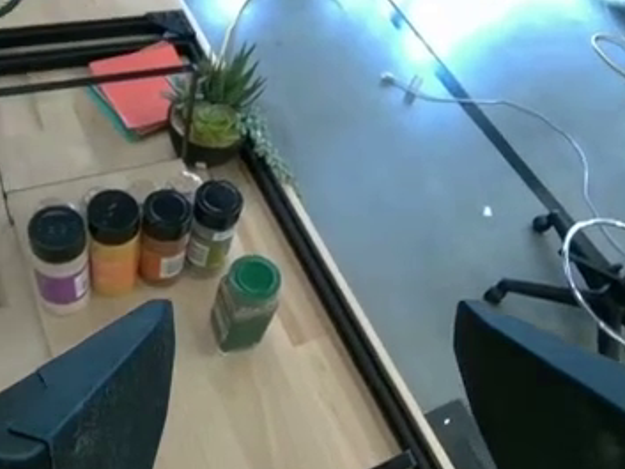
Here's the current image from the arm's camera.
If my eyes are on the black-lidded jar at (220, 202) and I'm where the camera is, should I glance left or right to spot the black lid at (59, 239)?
left
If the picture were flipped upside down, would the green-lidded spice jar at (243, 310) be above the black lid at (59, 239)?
yes
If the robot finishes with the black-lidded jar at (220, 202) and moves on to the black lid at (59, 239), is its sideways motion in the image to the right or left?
left
